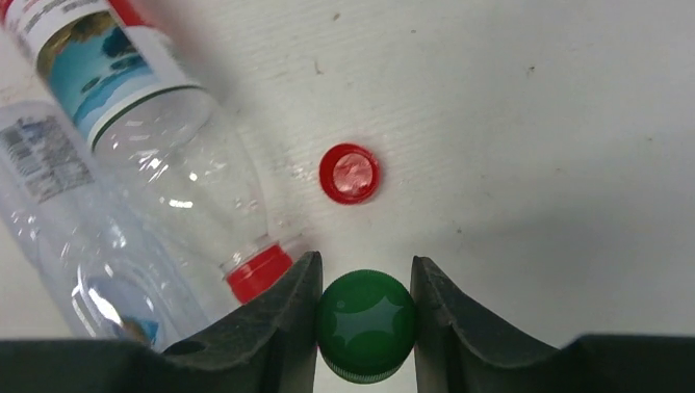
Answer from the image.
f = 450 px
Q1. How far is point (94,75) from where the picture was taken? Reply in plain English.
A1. 205mm from the camera.

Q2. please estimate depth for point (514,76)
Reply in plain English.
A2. I'd estimate 227mm.

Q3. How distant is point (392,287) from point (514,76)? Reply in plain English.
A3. Close to 152mm.

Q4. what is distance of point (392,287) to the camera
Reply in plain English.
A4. Approximately 126mm.

